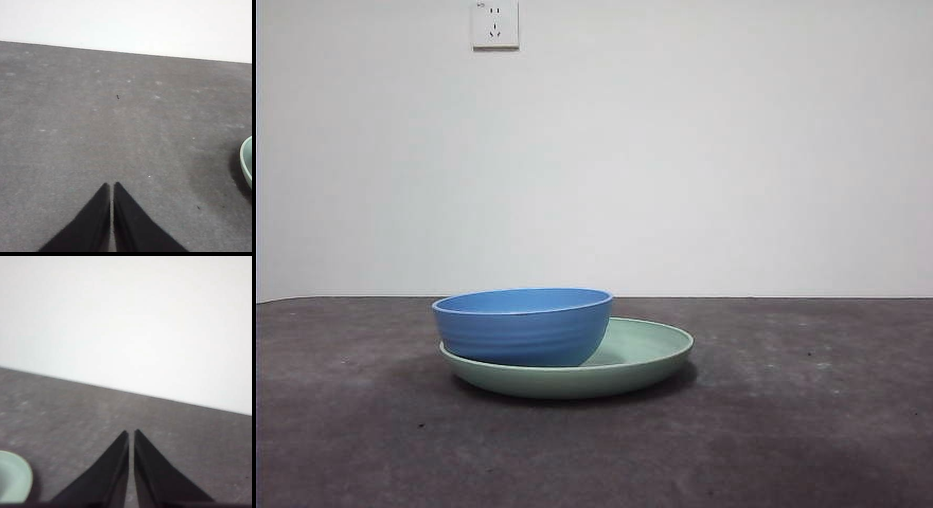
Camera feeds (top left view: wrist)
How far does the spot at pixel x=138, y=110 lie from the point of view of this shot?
Approx. 0.441 metres.
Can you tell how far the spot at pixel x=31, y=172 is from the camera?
Approx. 0.283 metres.
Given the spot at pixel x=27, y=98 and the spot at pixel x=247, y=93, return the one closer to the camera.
The spot at pixel x=27, y=98.
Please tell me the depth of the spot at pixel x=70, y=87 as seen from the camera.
Approx. 0.481 metres.
